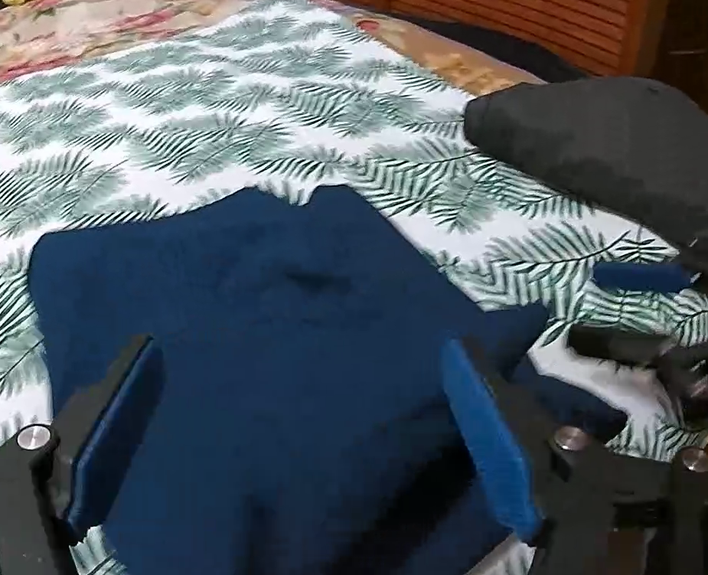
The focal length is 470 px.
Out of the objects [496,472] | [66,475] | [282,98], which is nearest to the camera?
[66,475]

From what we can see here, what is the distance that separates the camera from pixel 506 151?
47.2 cm

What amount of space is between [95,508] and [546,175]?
0.48 metres

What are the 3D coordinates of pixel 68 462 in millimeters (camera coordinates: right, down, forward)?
(-49, 33, 68)

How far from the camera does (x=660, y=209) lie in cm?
35.9

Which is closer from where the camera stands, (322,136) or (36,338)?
(36,338)

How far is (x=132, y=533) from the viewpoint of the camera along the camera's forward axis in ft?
0.64

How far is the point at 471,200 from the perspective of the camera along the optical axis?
1.499 ft

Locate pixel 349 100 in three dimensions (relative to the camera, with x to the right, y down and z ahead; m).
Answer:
(-0.003, -0.248, 0.596)

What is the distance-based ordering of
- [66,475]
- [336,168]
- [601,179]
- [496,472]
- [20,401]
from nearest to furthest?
[66,475] < [496,472] < [20,401] < [601,179] < [336,168]

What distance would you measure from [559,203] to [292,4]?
729mm

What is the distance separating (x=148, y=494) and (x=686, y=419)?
0.34 metres

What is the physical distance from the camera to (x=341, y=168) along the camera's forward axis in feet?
1.61

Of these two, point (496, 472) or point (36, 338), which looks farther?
point (36, 338)

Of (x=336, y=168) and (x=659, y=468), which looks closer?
(x=659, y=468)

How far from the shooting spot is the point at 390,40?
72.4cm

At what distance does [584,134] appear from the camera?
41.2 cm

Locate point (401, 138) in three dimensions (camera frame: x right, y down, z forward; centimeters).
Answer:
(5.9, -17.6, 54.1)

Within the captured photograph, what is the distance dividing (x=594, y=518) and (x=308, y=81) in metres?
0.67

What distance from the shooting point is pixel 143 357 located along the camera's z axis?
0.10 metres

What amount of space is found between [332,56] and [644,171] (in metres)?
0.54

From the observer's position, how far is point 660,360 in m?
0.21

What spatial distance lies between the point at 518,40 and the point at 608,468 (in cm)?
81.9
